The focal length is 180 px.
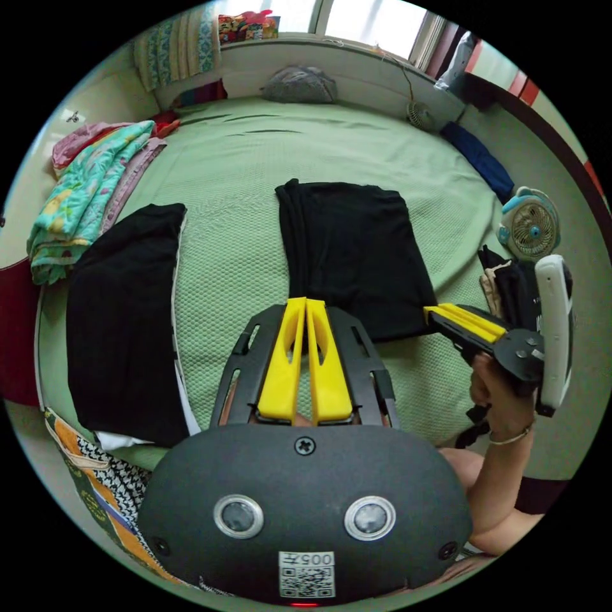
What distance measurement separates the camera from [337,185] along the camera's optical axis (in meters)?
0.314

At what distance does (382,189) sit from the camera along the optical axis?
36.0cm

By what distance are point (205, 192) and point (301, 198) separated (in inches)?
8.79

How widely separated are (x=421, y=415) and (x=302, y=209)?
0.415 metres

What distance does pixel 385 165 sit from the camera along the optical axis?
406 mm

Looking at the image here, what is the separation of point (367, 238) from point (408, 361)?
225 millimetres

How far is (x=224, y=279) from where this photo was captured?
0.254 metres

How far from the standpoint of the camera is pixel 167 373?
191mm

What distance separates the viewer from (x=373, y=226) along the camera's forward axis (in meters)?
0.302

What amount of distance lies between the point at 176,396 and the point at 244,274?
0.206 meters

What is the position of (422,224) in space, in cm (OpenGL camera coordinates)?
(27.0, 20.9, -34.8)

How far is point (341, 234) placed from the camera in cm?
29.0

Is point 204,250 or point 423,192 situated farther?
point 423,192

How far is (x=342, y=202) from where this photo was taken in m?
0.307

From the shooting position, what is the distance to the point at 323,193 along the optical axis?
30.7 cm

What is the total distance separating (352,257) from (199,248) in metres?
0.264

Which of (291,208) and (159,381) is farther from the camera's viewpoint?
(291,208)

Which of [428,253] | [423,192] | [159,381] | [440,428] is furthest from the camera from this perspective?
[423,192]

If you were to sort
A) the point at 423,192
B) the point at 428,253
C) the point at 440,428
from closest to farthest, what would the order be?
the point at 440,428 < the point at 428,253 < the point at 423,192

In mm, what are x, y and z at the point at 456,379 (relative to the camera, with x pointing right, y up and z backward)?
(279, -130, -258)

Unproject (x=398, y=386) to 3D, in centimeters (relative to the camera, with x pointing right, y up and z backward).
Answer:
(14.3, -12.1, -25.2)

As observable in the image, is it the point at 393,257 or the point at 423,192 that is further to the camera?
the point at 423,192

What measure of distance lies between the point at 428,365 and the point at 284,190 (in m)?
0.422
